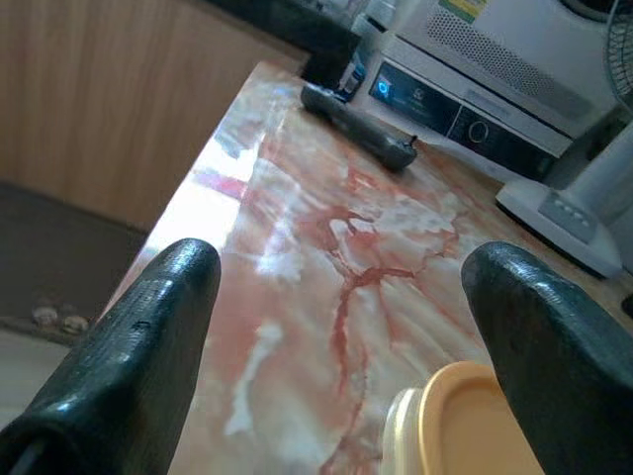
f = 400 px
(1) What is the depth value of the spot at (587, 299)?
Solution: around 74 mm
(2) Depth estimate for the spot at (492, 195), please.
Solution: around 781 mm
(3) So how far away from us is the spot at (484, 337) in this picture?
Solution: around 97 mm
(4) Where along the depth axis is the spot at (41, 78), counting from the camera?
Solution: around 1023 mm
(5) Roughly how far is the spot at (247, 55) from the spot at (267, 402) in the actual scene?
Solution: around 972 mm
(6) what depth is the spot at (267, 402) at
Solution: around 196 mm
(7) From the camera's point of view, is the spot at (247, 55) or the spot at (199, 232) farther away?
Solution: the spot at (247, 55)
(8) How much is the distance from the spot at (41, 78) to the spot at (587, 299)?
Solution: around 1300 mm
